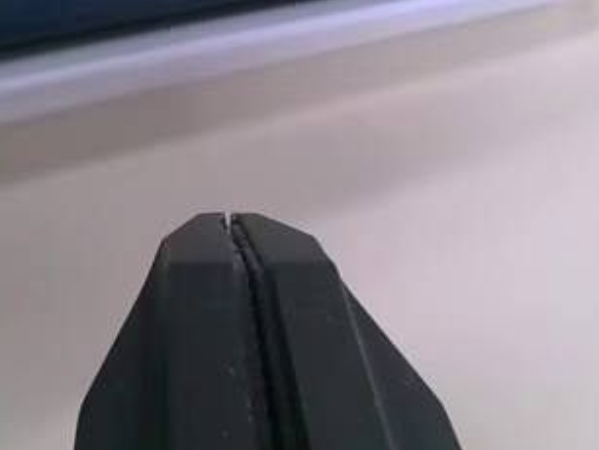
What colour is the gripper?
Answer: The gripper is black.
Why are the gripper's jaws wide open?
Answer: The jaws aren't wide open; they are closed together, with only a narrow gap between them.
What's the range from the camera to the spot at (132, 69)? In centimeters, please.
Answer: 11.9
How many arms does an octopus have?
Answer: An octopus has eight arms.
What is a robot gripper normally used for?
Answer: Grasping and holding objects
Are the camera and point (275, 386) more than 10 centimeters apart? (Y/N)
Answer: N
